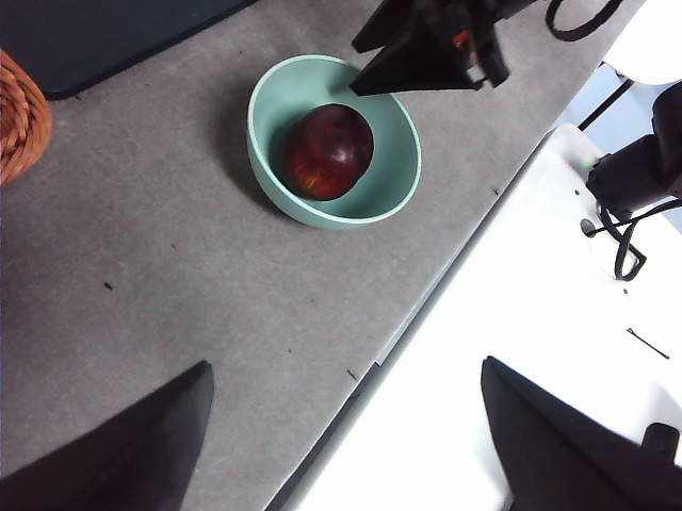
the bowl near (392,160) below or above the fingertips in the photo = above
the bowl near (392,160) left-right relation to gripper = right
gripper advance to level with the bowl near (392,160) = 24.7cm
